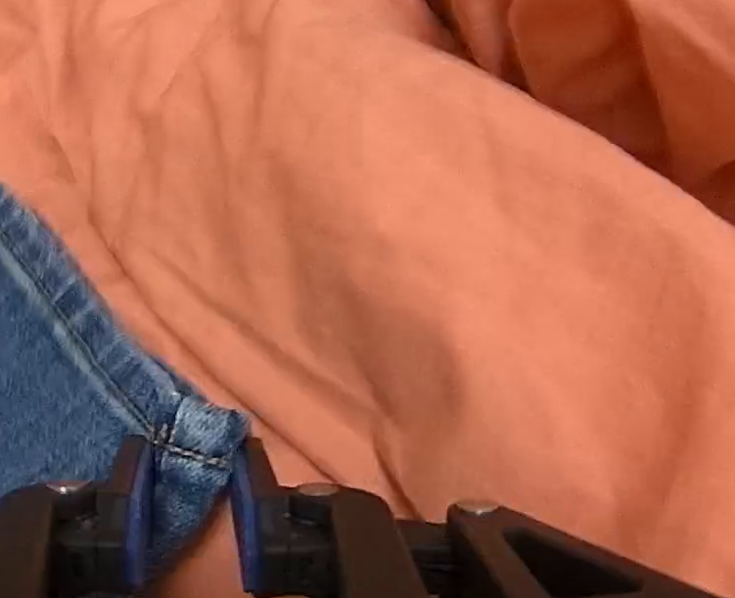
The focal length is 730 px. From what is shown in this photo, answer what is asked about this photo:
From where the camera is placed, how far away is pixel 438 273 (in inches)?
5.79

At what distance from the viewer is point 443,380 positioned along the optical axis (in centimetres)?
14.4

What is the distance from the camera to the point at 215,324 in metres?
0.178

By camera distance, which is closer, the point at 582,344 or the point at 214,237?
the point at 582,344

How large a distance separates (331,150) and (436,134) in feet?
0.084

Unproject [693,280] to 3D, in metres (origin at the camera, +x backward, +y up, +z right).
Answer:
(-0.127, 0.003, 0.062)

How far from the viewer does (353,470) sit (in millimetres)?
156

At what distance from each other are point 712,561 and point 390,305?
0.083 metres

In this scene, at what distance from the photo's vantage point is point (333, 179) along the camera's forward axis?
0.164 meters

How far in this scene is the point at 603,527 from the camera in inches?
4.79

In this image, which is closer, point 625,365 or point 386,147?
point 625,365

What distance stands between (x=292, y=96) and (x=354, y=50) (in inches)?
0.78

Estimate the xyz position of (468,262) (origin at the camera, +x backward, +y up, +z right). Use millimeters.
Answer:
(-144, 7, 20)

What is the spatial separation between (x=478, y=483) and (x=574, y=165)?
2.58 inches

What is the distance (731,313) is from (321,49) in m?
0.117

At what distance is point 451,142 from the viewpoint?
0.155 metres

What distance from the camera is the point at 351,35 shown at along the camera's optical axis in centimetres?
17.9

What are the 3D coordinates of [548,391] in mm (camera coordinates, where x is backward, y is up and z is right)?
(-132, -17, 34)

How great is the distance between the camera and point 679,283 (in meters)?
0.128

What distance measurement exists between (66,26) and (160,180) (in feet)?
0.316

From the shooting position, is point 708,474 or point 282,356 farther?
point 282,356
